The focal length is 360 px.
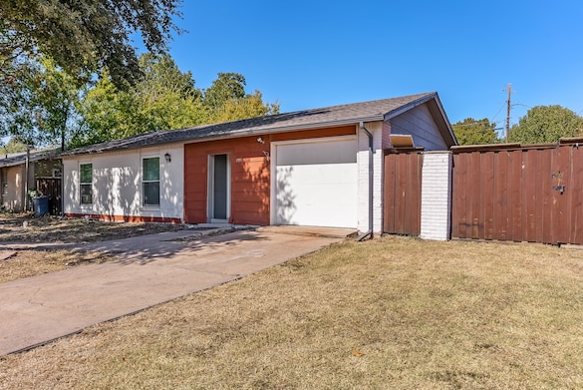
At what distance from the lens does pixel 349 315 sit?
11.6ft

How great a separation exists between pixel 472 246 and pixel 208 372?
5.94 m

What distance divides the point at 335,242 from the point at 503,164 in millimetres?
3591

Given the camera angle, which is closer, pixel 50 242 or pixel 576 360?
pixel 576 360

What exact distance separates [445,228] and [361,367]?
18.4 ft

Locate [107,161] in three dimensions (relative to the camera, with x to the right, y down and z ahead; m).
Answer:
(-7.22, -1.32, 13.88)

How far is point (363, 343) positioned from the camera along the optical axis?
9.52 feet

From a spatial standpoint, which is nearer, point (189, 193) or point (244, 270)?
point (244, 270)

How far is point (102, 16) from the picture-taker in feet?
24.1

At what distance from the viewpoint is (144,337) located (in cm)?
307

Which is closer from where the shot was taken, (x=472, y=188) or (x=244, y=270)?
(x=244, y=270)

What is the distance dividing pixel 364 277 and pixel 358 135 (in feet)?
14.0

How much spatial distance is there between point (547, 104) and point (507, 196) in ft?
133

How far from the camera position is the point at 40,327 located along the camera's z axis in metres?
3.27

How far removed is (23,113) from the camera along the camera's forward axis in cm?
1833

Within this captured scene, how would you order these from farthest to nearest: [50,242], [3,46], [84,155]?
[84,155]
[3,46]
[50,242]

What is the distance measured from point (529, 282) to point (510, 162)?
3200 mm

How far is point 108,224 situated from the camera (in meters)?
12.2

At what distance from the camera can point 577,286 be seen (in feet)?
14.4

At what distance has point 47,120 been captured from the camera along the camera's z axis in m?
18.8

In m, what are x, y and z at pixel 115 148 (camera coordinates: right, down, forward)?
(-6.35, -1.68, 12.77)

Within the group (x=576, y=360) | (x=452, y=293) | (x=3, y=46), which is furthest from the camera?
(x=3, y=46)

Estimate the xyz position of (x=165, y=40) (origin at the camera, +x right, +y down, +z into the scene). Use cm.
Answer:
(-363, -446, 1033)
